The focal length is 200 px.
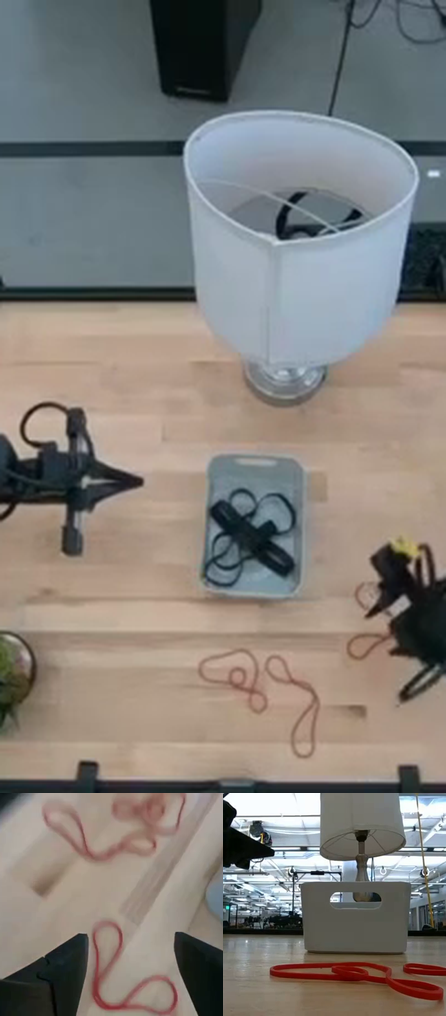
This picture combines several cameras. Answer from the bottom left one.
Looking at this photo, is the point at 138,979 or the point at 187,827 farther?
the point at 187,827

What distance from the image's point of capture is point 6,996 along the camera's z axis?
0.126ft

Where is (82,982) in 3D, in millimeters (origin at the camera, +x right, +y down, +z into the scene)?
(-13, 35, 90)

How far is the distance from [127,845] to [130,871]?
3.2cm

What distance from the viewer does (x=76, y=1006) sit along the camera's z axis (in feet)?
0.273

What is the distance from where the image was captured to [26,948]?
0.182 metres

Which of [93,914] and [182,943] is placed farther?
[93,914]

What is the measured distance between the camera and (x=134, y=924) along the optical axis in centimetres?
20.5

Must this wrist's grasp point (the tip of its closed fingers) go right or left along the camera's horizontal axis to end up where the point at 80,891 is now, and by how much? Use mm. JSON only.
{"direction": "left", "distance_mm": 42}

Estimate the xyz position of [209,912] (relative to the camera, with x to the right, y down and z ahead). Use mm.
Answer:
(109, 9, 222)

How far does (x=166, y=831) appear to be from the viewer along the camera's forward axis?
241mm

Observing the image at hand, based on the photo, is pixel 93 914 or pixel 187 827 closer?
pixel 93 914

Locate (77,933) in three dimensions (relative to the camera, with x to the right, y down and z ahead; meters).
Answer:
(-0.033, 0.028, 0.193)

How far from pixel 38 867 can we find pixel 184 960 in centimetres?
16.8

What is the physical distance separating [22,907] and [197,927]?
181 mm

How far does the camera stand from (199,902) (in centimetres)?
22.3

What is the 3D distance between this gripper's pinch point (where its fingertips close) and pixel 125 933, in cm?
9.2

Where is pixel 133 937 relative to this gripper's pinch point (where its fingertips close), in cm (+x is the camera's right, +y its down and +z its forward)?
(1.1, 1.3, 9.2)

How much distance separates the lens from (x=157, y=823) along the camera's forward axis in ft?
0.795

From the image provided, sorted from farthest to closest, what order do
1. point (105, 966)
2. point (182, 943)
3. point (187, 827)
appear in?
1. point (187, 827)
2. point (105, 966)
3. point (182, 943)

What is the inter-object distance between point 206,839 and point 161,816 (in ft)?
0.202

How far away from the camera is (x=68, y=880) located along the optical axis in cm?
20.6

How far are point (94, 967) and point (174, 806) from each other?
21.6cm

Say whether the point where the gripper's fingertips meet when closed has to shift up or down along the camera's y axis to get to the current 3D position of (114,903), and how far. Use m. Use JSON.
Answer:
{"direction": "up", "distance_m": 0.020}

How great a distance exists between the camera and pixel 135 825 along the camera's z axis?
23.7 centimetres

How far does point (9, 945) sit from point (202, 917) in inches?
7.79

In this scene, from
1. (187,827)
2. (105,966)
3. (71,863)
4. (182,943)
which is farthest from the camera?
(187,827)
